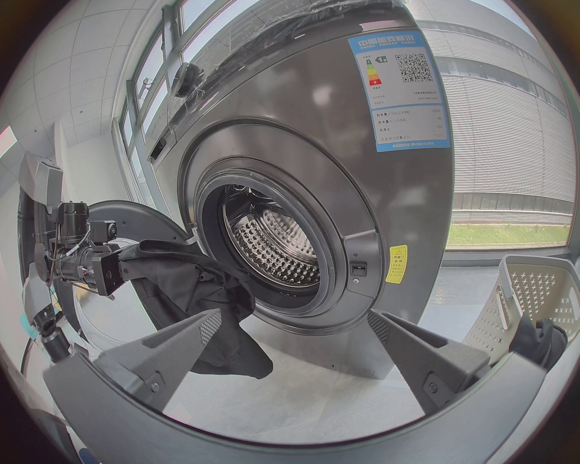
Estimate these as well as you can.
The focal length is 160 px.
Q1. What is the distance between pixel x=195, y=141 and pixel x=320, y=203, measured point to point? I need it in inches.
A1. Approximately 8.9 inches.

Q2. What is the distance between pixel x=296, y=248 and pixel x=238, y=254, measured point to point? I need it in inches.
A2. Approximately 8.0 inches.

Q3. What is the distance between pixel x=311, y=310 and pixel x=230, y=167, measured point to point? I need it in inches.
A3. Approximately 11.3 inches.

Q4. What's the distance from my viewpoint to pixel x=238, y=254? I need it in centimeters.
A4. Approximately 43.6 centimeters.

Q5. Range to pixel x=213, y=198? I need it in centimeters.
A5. Approximately 29.7 centimeters.

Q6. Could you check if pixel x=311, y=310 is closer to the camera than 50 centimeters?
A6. Yep.

